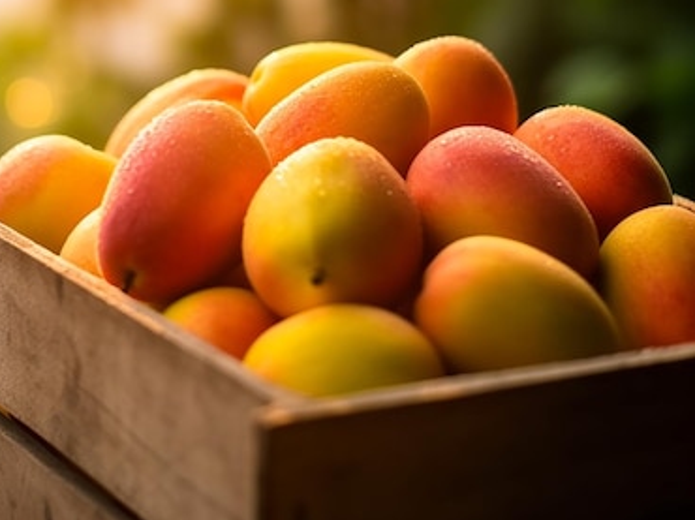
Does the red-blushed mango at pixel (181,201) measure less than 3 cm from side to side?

No.

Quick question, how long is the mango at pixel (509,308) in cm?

About 10 cm.

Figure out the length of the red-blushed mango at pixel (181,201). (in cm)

About 11 cm.

